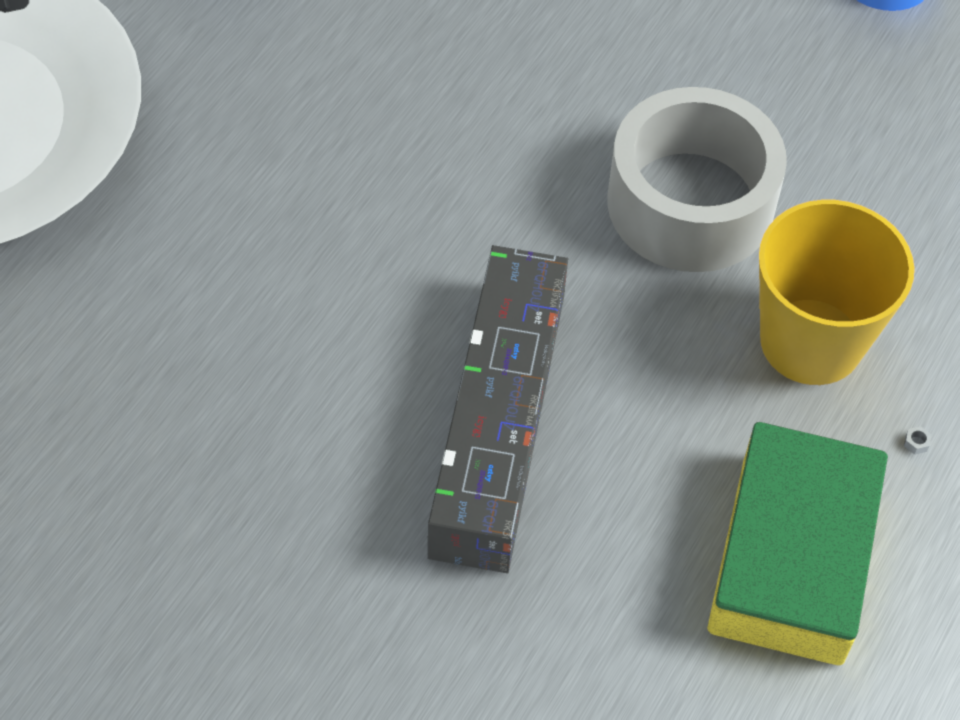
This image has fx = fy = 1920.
Planning a pinch grasp on the roll of tape: how wide is it? -> Best guess: 0.096 m.
Width across the sponge at pixel <799, 544>, please. -> Best guess: 0.072 m.
The box at pixel <497, 411>: how long? -> It's 0.183 m long.
Along whichever side is longest, how long is the sponge at pixel <799, 544>? -> Somewhere around 0.116 m.
Tell me the width of the box at pixel <497, 411> in the real world. -> Roughly 0.045 m.
Edge to edge, how wide is the cup? -> 0.078 m
What depth does the camera see the sponge at pixel <799, 544> at? -> About 0.979 m.
